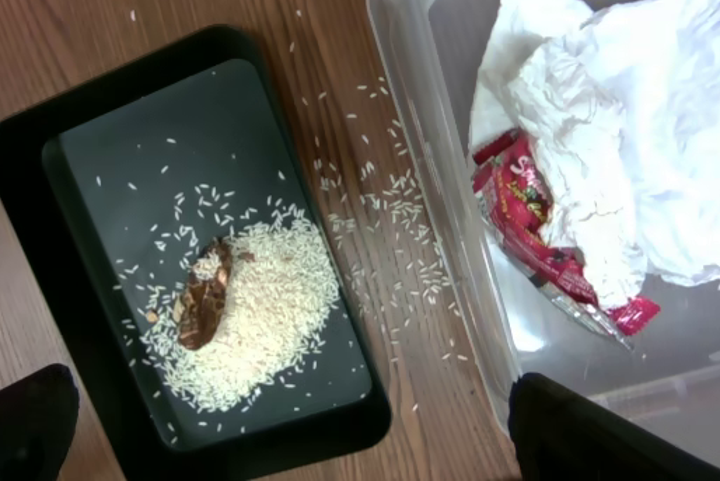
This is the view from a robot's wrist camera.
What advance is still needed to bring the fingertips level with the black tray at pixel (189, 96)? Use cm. around 23 cm
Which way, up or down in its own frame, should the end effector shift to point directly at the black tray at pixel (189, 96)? up
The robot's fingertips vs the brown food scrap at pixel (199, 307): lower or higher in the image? lower
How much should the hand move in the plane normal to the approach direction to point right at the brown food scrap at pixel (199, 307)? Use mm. left 62 mm / down 101 mm
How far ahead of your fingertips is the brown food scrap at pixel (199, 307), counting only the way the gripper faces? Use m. around 0.17 m
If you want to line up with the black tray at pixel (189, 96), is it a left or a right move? left
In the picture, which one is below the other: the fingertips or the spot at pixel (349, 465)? the spot at pixel (349, 465)
